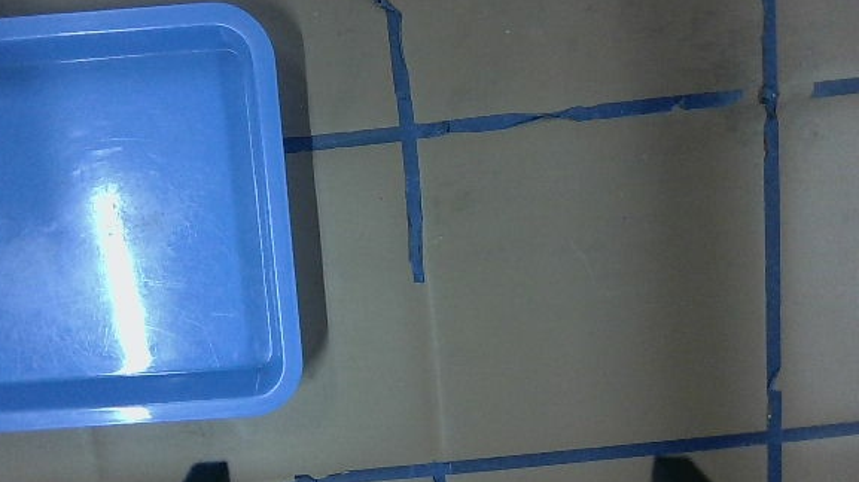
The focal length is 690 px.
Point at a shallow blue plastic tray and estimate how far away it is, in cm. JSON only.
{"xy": [100, 255], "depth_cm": 47.1}
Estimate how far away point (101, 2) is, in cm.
44.7
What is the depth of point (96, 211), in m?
0.47
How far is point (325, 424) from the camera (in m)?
0.49
